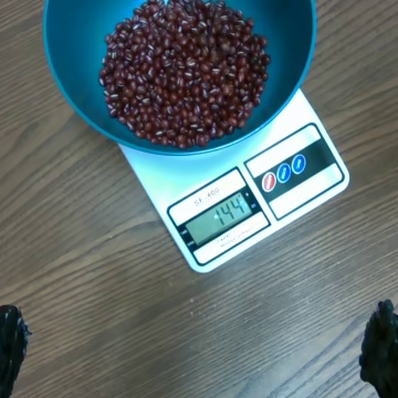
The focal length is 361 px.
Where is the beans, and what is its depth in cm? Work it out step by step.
Location: (181, 72)
Edges: (100, 74), (268, 74)
Apparent span = 268 - 100 = 168 px
Physical span ~ 12.7 cm
Distance from the camera = focal length * physical span / apparent span = 361 * 12.7 / 168 = 27.3 cm
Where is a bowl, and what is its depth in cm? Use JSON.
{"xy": [72, 66], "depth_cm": 24.0}
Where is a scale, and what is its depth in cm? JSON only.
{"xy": [289, 181], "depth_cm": 29.5}
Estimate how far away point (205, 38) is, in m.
0.27
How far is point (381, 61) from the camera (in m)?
0.32
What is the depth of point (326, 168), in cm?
29.6
